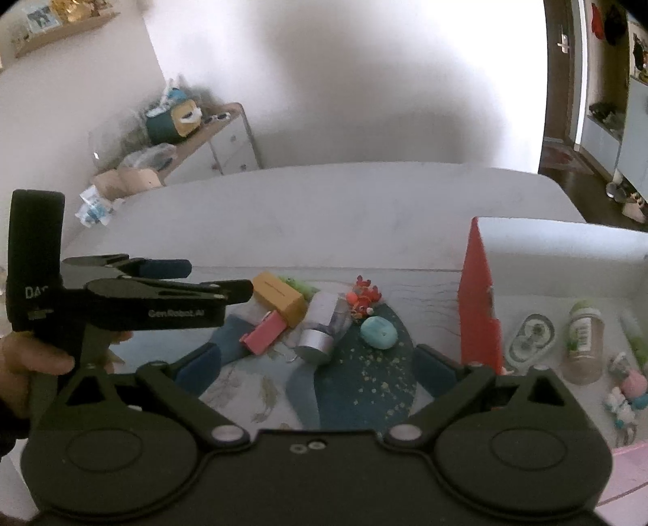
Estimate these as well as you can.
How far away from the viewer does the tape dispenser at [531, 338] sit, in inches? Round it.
I'd say 9 inches.

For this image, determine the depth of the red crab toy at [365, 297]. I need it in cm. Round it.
Roughly 31 centimeters from the viewpoint.

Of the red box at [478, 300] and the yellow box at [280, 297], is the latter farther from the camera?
Yes

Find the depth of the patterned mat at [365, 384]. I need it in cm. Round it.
Close to 26 centimeters.

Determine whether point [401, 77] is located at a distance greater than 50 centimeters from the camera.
Yes

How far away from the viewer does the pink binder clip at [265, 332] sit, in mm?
I'd say 292 millimeters.

